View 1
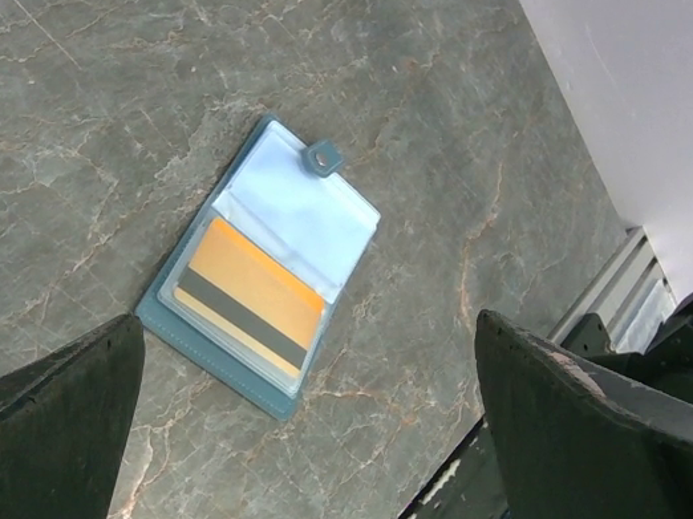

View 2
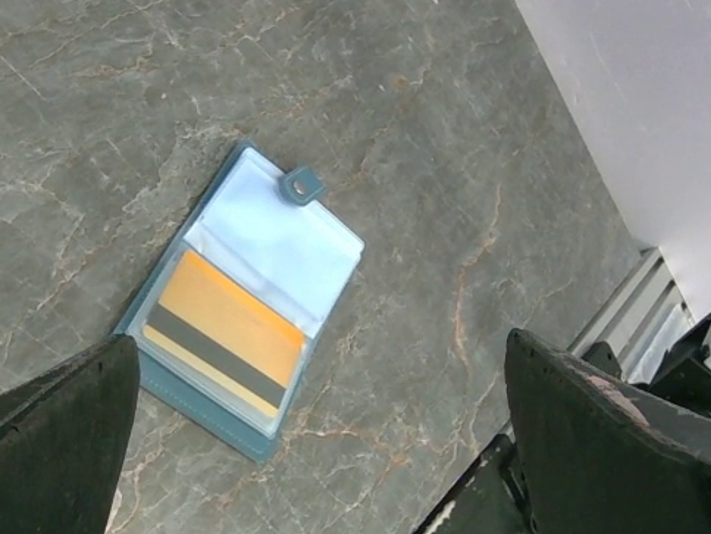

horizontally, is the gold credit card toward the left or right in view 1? Left.
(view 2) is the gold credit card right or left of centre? Left.
